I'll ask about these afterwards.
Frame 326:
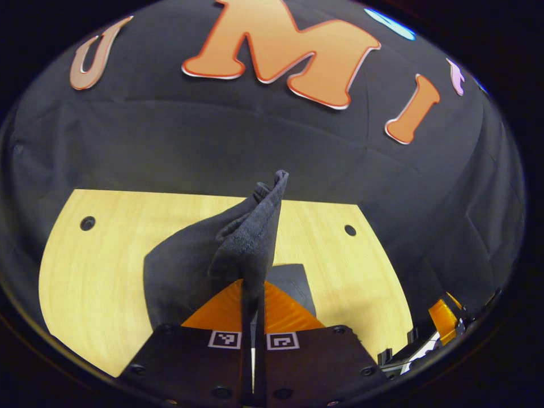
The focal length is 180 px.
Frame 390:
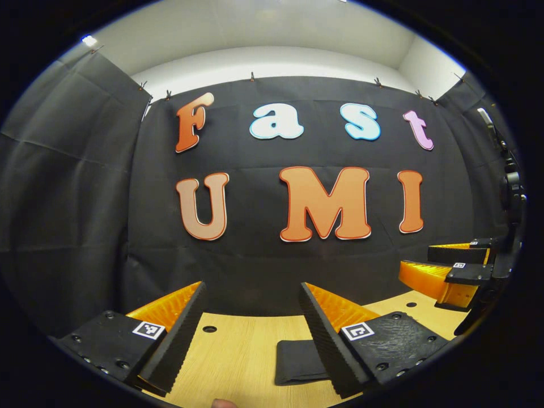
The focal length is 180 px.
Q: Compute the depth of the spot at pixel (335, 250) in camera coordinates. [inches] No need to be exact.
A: It's 25 inches away.
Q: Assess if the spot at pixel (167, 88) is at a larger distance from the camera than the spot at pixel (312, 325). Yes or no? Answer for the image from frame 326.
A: yes
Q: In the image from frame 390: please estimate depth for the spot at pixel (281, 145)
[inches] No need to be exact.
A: About 26 inches.
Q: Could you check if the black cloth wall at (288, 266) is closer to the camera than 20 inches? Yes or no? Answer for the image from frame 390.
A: no
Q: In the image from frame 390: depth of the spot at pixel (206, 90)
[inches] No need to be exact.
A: That's 28 inches.
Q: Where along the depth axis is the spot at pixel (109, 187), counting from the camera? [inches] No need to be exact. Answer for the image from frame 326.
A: The spot at pixel (109, 187) sits about 16 inches away.
